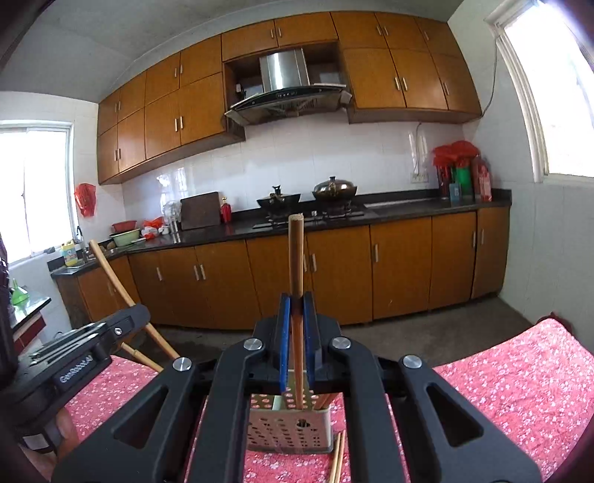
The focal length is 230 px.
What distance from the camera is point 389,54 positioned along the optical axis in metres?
1.178

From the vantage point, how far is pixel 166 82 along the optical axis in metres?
1.395

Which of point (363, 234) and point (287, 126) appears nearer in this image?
point (363, 234)

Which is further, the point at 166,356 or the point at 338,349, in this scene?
the point at 166,356

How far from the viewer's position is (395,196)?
177.5cm

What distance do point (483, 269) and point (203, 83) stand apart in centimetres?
256.3

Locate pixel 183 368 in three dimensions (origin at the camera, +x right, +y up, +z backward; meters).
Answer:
(-0.038, -0.043, -0.062)

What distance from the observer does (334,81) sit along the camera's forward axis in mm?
1612

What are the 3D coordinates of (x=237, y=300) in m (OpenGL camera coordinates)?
(-0.412, -0.404, -1.520)

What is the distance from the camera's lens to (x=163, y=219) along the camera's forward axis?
204.0 centimetres

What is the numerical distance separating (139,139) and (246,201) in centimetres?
119.6

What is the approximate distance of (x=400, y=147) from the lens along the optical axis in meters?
1.695

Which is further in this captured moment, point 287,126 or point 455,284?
point 287,126

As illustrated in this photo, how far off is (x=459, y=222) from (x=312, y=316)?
1555 mm

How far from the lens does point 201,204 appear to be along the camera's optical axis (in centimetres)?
193.7

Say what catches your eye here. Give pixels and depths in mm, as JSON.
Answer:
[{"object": "lidded pot", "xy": [334, 188], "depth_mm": 1466}]

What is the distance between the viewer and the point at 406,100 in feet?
4.154

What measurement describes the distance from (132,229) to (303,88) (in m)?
2.089
